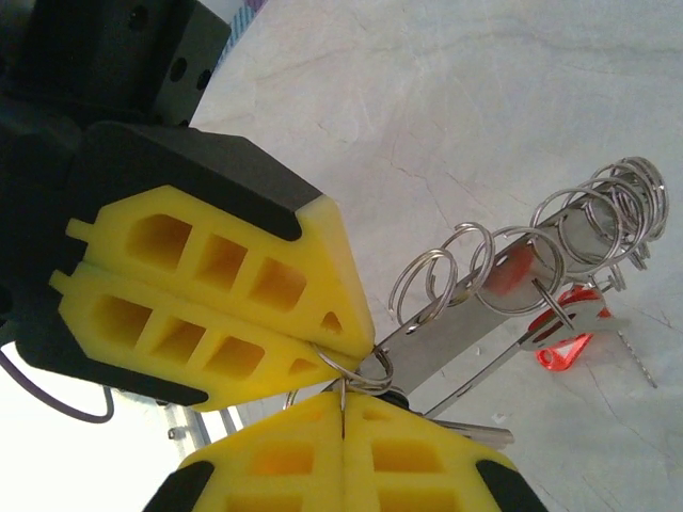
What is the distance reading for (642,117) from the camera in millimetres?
228

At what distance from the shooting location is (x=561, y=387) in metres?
0.21

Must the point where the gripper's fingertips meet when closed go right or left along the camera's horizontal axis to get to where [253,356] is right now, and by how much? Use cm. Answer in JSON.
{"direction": "left", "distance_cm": 2.0}

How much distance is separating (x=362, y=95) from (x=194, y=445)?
336 millimetres

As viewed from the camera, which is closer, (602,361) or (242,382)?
(242,382)

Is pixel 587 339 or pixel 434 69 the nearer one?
pixel 587 339

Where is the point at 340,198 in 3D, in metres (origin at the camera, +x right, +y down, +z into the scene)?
(0.004, -0.048, 0.343)

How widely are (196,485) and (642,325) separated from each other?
0.22 meters

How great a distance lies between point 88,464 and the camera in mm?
447

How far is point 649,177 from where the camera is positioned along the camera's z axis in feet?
0.38

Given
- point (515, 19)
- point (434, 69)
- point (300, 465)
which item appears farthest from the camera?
point (434, 69)

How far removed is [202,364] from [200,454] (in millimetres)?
23

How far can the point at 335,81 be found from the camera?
39.2 cm

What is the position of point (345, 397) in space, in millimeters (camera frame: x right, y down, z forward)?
(2, 29, 86)

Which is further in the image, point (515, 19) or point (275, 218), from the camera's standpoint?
point (515, 19)

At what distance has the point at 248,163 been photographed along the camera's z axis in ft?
0.30

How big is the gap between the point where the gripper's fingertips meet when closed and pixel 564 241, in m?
0.08

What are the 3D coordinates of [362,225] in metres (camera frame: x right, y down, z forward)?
(0.020, -0.024, 0.322)

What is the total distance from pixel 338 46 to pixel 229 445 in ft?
1.35

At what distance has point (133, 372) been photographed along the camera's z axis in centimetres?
8.4

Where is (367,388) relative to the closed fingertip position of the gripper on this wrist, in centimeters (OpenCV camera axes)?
(0.5, -0.6, 0.1)

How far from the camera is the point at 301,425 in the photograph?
7.5 centimetres

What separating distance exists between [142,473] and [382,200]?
334mm

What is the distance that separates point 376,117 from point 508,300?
0.26 meters

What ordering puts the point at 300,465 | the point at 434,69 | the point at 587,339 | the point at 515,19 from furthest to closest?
the point at 434,69 > the point at 515,19 > the point at 587,339 > the point at 300,465

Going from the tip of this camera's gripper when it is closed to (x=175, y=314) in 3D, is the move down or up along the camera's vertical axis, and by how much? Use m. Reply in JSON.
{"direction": "up", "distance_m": 0.024}

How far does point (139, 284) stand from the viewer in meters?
0.08
